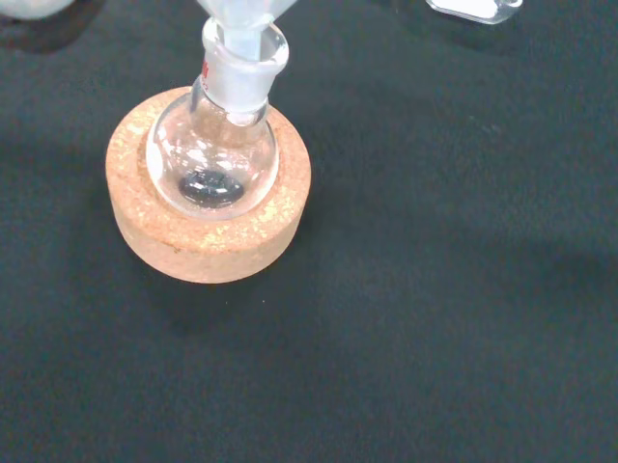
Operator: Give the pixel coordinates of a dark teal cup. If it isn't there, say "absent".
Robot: absent
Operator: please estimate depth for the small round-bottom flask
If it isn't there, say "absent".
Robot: ~21.3 cm
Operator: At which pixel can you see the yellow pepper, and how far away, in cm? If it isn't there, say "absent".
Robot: absent
